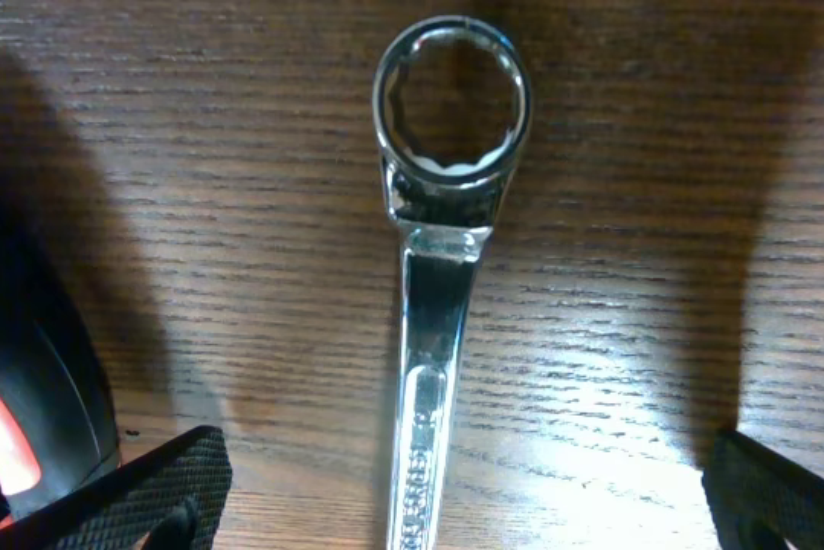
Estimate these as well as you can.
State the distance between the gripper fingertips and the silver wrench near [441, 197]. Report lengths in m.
0.053 meters
